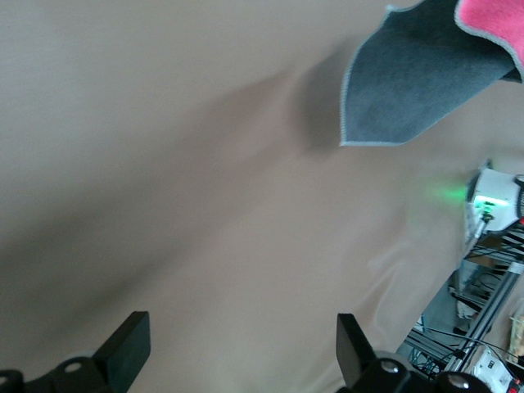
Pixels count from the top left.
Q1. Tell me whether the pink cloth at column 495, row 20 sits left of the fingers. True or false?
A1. false

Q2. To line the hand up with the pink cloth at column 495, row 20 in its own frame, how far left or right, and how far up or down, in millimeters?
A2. Go 234 millimeters to the right and 223 millimeters up.

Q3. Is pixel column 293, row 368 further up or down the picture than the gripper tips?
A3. In the picture, pixel column 293, row 368 appears further down.

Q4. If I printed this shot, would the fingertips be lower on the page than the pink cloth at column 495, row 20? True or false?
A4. True.

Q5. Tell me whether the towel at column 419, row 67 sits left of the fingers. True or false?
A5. false

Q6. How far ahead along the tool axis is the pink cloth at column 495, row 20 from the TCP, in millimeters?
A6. I'd say 162 millimeters.

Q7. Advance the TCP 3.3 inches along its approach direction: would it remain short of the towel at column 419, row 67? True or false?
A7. true

